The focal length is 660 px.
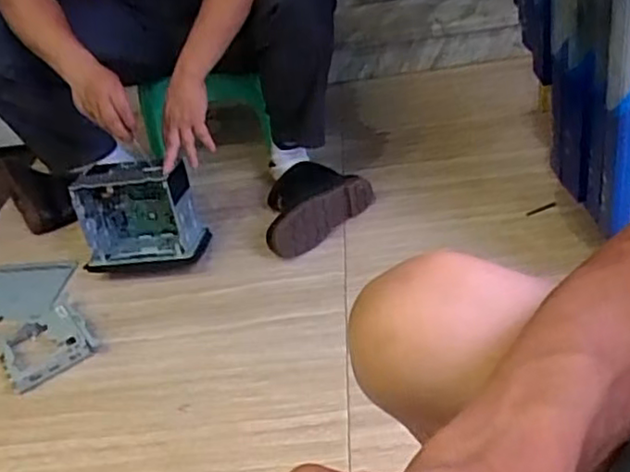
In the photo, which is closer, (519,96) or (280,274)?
(280,274)

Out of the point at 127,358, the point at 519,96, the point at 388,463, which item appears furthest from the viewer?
the point at 519,96

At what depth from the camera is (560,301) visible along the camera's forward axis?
31.5 centimetres

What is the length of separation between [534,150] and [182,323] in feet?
2.41

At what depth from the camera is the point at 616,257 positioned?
33.5 cm

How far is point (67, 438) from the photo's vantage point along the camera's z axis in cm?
93.8

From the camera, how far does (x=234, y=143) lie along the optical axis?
4.602 ft

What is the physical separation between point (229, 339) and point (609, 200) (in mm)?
599

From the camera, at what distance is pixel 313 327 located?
102.8 cm

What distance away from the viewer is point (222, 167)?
1340mm

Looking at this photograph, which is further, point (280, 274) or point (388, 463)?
point (280, 274)

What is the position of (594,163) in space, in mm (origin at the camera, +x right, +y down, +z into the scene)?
(394, -103, 905)

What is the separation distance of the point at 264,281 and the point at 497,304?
2.540ft

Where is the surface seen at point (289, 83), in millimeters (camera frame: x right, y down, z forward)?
(-48, -287, 1244)

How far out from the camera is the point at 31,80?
1069 mm

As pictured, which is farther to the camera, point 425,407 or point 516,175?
point 516,175

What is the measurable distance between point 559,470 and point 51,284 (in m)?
1.14

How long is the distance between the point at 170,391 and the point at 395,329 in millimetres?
680

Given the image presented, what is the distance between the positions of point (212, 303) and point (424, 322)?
0.77 metres

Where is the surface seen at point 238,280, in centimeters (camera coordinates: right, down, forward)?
(-12.9, 7.6, 112.9)

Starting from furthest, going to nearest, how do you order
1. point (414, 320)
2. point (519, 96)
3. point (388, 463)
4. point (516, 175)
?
point (519, 96)
point (516, 175)
point (388, 463)
point (414, 320)

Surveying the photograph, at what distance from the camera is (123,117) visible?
0.98 metres

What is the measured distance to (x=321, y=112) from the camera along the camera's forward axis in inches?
54.85
